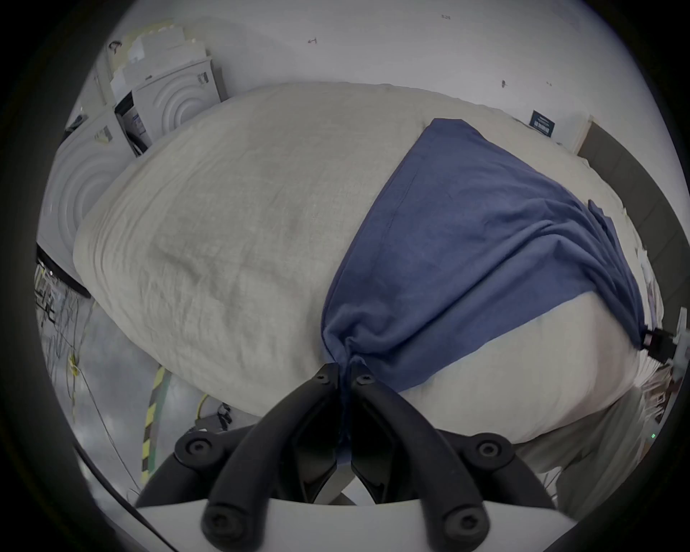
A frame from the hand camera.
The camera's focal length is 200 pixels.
26 mm: is the spot at (378, 412) farther than that from the camera?
Yes.
200 mm: is the spot at (422, 133) farther than that from the camera?
Yes.
80 mm: is the spot at (450, 369) farther than that from the camera?
Yes.
50 mm: is the spot at (326, 343) farther than that from the camera?
Yes.
100 mm: is the spot at (474, 217) farther than that from the camera?
Yes.
340 mm: is the spot at (509, 216) farther than that from the camera?
No.
What depth would a depth sensor at the camera report for the spot at (398, 137)? Measure in millimetres. Leave out the unit.
266
